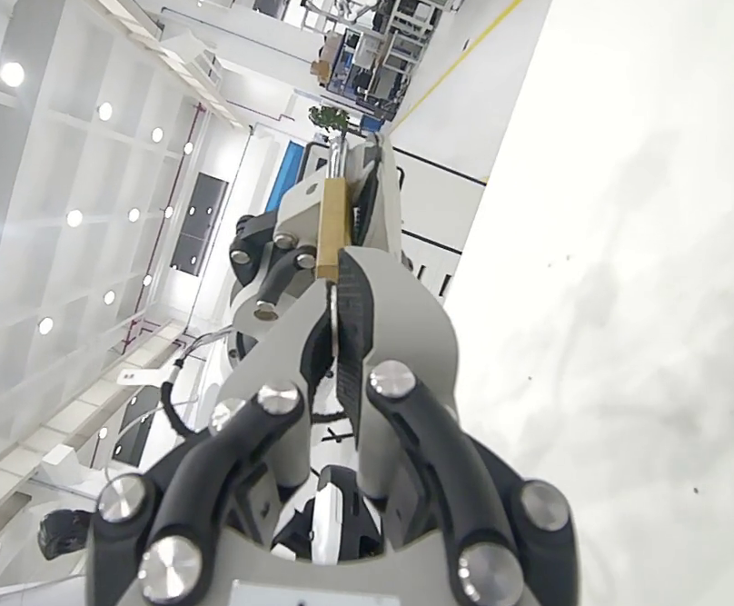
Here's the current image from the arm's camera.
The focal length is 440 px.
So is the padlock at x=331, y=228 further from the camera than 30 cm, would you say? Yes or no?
no
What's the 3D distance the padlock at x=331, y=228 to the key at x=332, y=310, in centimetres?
Just about 3.3 cm.
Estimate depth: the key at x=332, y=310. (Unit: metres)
About 0.117 m.
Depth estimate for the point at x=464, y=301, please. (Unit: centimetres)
Maybe 53.0 cm.
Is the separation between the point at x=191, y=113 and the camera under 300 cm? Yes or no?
no
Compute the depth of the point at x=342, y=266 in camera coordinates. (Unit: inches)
Its depth is about 4.7 in.
